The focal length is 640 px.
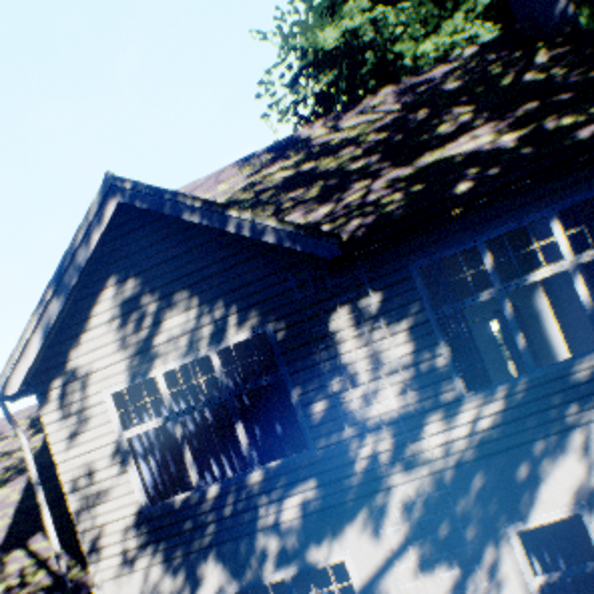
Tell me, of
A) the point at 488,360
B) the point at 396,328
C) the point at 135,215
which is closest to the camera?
the point at 396,328

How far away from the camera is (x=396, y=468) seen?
8.88m

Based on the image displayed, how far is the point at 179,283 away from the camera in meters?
9.97

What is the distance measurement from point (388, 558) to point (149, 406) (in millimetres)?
4206

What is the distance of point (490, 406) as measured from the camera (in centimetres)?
886

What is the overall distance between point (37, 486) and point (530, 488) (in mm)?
7337

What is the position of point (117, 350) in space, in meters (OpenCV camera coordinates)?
(-2.86, 0.86, 9.93)

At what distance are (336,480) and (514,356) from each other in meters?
10.8

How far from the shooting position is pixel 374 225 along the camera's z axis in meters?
9.43

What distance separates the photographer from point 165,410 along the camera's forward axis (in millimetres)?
9939

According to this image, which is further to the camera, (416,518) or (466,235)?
(466,235)

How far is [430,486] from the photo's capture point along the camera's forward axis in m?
8.76

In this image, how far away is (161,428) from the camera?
32.5 ft

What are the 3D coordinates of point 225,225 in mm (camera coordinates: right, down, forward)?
(-1062, -958, 9457)

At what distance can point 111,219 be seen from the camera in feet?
32.4

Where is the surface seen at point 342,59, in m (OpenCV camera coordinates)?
(1.94, -11.11, 33.92)

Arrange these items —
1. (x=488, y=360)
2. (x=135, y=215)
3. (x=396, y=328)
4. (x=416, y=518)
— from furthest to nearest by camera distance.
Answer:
1. (x=488, y=360)
2. (x=135, y=215)
3. (x=396, y=328)
4. (x=416, y=518)

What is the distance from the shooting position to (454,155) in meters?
10.5

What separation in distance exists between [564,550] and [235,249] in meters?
6.28

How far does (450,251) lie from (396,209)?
0.97 meters

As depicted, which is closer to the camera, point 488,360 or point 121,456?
point 121,456

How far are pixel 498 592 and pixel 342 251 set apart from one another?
507 cm

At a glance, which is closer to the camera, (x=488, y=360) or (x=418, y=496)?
(x=418, y=496)
